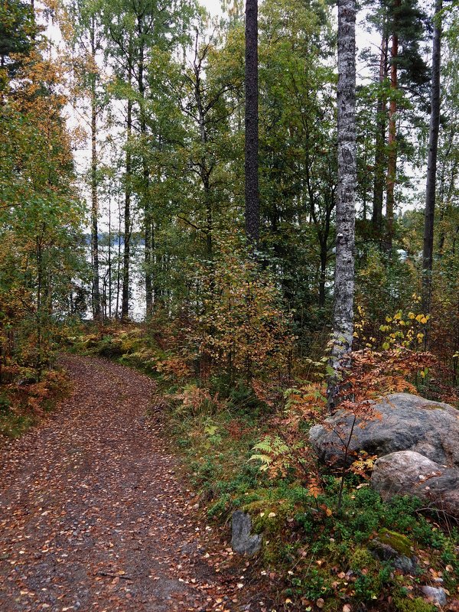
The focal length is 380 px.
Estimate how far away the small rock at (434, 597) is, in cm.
295.7
